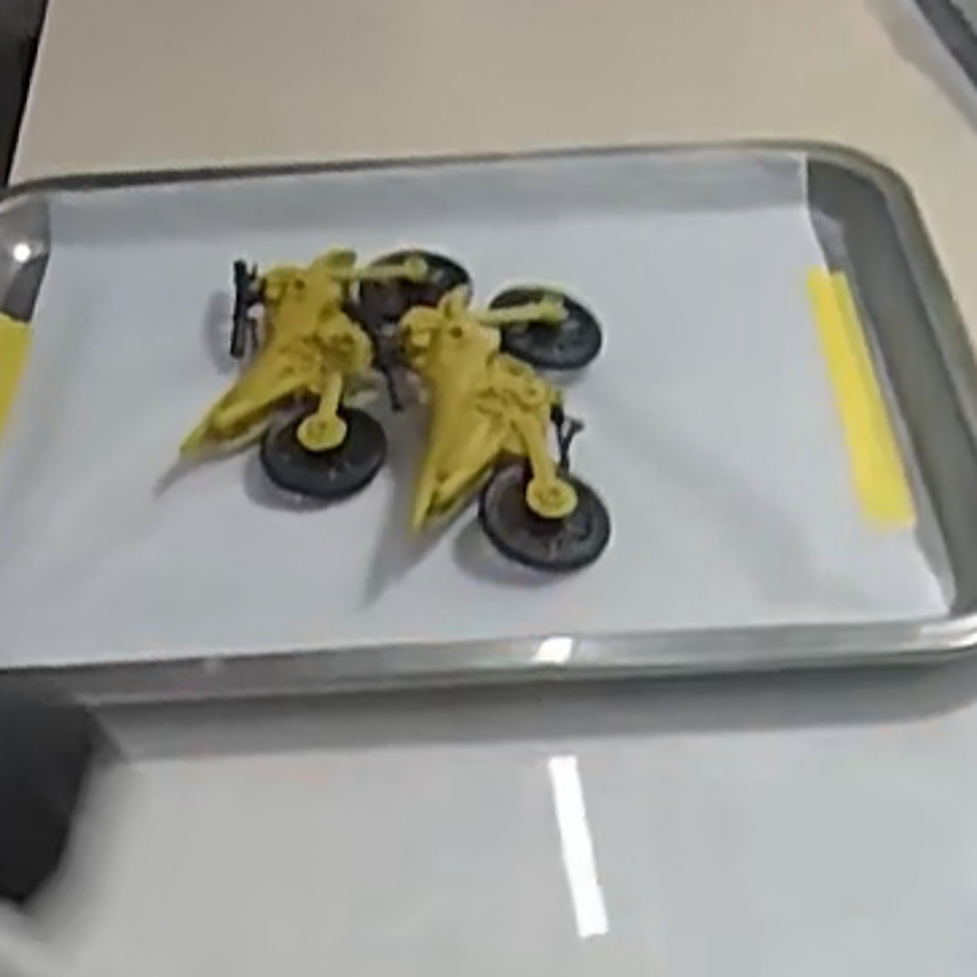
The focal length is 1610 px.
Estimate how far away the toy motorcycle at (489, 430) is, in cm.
49.2
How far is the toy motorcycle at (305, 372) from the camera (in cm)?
51.3
